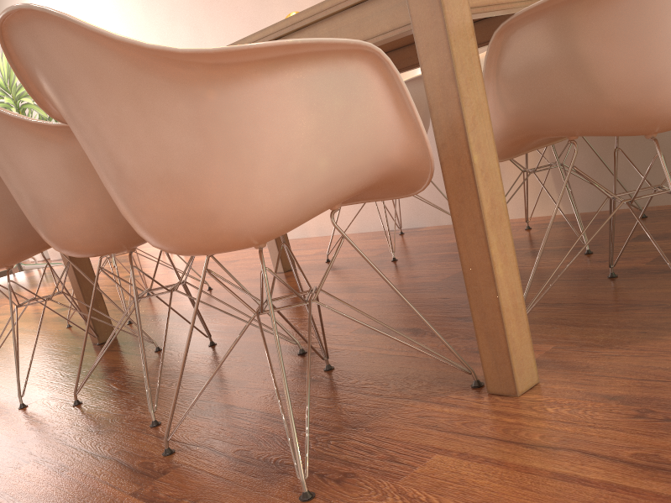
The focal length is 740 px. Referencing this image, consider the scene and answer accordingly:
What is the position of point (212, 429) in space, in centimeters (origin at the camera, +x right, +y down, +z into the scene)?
(-28, 40, 166)

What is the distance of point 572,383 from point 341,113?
0.68 m

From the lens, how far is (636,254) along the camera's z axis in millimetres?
2264

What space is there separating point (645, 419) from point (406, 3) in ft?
2.74

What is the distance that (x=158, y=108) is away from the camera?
46.4 inches

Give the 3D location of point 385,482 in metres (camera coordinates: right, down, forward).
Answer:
(0.08, 0.38, 1.20)

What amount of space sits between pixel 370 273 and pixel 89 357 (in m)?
1.13

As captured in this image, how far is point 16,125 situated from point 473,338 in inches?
46.3

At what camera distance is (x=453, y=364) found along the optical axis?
1507 mm

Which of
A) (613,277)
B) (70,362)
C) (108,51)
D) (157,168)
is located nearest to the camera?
(108,51)

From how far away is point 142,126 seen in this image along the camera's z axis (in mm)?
1203

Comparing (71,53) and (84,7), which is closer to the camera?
(71,53)

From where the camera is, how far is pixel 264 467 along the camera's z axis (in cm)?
138

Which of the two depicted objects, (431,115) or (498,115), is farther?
(498,115)

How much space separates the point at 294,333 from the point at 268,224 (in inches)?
43.5

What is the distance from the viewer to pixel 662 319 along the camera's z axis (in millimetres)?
1643

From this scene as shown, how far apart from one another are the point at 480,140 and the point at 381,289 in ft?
4.42

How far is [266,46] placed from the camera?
1.10 m

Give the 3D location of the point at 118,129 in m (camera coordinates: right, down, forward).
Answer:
(-0.35, -0.19, 1.23)

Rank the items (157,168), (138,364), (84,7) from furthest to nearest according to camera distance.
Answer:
(84,7) > (138,364) > (157,168)

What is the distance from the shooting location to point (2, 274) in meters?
6.12

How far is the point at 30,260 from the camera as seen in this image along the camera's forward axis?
8.43 m
